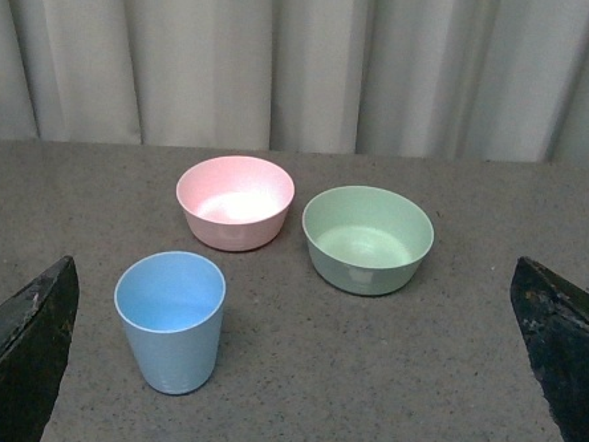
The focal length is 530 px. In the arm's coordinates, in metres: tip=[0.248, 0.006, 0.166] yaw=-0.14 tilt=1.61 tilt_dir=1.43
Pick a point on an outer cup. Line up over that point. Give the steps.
Outer cup: pixel (170, 317)
Going straight down, the gripper lands: below the picture
Offset right in the picture: about -0.072 m
Offset up in the picture: about 0.229 m
Picture right, in the arm's axes = (cos(yaw), sin(yaw)) = (cos(-0.14), sin(-0.14)) = (0.990, -0.140)
Picture up, in the arm's axes = (-sin(yaw), cos(yaw)) = (0.140, 0.990)
Move = offset right * picture right + offset up * picture up = -0.072 * (0.990, -0.140) + 0.229 * (0.140, 0.990) = (-0.039, 0.237) m
Goal = tip + move = (0.248, 0.006) + (-0.039, 0.237) = (0.209, 0.243) m
Length of the move = sqrt((-0.039)^2 + 0.237^2) = 0.240 m
Lined up to begin with (within 0.02 m)? 0.240 >= 0.02, so no
